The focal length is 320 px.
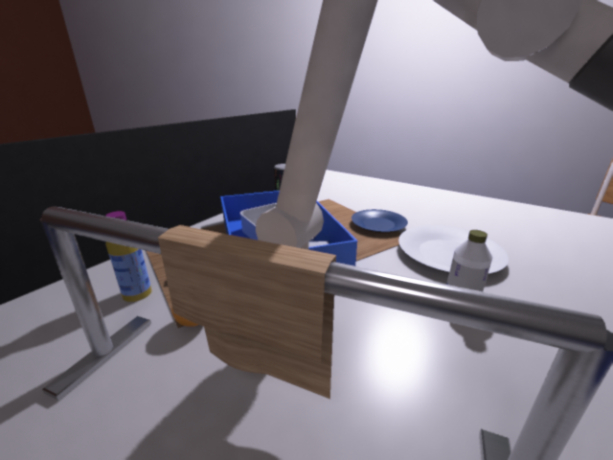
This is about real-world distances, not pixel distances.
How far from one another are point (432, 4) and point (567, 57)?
2615 mm

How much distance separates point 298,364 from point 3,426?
1.244 feet

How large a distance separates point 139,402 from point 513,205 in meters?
1.187

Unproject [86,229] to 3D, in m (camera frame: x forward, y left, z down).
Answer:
(0.359, 0.249, -0.001)

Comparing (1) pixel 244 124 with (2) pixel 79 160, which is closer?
(2) pixel 79 160

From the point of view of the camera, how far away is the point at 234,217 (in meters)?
0.971

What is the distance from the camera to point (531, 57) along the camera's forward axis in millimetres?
293

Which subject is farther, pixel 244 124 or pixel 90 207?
pixel 244 124

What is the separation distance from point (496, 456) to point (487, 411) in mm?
67

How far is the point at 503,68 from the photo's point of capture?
7.646 ft

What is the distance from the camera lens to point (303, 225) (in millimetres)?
458

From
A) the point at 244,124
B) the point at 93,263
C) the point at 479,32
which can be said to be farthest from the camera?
the point at 244,124

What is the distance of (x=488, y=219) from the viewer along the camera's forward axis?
3.202 ft

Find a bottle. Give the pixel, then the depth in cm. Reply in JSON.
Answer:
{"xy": [128, 268], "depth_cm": 58.7}

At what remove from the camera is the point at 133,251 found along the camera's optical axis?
58.3 cm

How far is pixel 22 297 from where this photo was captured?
629mm

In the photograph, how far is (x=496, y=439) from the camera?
0.370 meters

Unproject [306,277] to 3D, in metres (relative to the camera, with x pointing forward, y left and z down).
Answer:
(0.265, 0.000, 0.040)

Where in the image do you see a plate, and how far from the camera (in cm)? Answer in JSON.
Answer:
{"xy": [379, 219], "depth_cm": 95.9}
